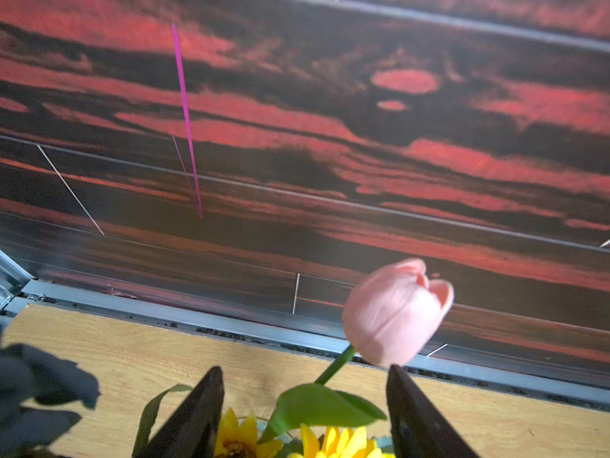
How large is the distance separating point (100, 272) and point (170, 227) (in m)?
0.197

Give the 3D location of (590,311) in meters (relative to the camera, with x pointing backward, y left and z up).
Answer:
(-0.260, -0.285, -0.077)

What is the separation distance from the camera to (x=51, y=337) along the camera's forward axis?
0.348m

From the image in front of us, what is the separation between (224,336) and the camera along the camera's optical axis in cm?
38.2

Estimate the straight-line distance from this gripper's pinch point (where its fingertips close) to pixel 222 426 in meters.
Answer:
0.072

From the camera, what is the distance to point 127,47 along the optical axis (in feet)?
0.470

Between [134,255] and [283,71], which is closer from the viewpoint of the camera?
[283,71]

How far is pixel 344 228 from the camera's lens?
0.739 ft

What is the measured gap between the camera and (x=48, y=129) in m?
0.193

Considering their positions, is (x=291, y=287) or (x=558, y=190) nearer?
(x=558, y=190)

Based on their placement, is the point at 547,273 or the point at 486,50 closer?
the point at 486,50

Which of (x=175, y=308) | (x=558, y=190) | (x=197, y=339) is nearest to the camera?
(x=558, y=190)

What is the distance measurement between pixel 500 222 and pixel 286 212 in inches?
6.50

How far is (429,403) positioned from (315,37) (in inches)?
5.91

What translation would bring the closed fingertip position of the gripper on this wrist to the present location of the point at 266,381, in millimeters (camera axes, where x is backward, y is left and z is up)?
(-255, 52, -145)

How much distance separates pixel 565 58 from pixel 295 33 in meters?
0.127

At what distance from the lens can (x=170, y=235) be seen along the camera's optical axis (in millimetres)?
271

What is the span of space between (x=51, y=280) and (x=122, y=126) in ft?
1.312

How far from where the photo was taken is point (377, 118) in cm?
15.3

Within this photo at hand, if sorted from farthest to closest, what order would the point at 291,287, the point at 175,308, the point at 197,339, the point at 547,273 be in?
the point at 175,308, the point at 197,339, the point at 291,287, the point at 547,273

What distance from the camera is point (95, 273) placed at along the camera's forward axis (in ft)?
1.205

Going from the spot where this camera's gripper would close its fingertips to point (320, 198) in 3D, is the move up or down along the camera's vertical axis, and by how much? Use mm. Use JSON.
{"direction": "up", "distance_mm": 74}

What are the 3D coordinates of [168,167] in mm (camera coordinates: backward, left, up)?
(-202, 109, 46)

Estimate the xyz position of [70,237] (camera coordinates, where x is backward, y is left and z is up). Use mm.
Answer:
(-307, 287, -10)

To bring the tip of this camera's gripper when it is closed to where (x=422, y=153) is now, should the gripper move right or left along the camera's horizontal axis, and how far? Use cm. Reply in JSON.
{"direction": "right", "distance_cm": 7.7}

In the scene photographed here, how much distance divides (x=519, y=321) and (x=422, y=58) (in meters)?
0.301

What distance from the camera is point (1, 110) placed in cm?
18.7
